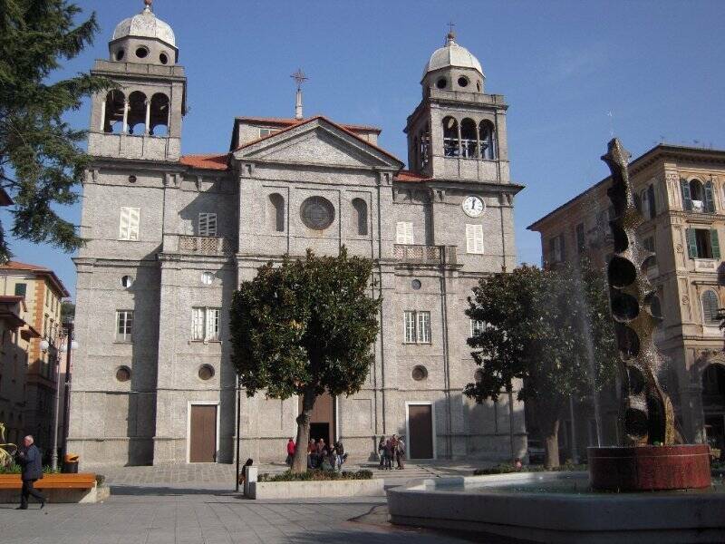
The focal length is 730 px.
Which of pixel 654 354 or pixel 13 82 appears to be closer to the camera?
pixel 654 354

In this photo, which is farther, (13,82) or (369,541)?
(13,82)

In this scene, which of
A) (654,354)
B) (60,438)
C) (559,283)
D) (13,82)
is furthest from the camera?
(60,438)

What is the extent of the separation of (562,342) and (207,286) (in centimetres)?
1868

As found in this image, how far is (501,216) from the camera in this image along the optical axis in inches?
1714

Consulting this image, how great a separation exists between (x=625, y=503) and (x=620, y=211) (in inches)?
287

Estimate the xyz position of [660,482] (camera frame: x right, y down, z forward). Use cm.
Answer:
(512, 362, 1258)

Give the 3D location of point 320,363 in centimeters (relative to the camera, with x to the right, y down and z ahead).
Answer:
(-150, 324, 2603)

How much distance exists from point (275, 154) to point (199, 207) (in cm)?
513

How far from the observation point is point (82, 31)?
2417 centimetres

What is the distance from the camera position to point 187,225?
4044 centimetres

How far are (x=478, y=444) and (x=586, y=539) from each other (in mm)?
30701

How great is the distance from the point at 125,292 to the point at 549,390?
22.2 metres

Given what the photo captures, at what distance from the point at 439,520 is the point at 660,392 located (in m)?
4.99

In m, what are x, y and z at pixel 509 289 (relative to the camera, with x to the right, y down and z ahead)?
(6.23, 0.75, 30.94)

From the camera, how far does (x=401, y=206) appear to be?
42875 mm

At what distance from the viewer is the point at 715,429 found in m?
41.8

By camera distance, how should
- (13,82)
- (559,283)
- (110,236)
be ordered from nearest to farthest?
(13,82)
(559,283)
(110,236)

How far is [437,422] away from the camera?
129 feet

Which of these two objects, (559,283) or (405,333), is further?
(405,333)

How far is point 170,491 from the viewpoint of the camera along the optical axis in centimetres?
2616

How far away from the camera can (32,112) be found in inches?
891

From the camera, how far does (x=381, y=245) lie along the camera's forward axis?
40438 millimetres
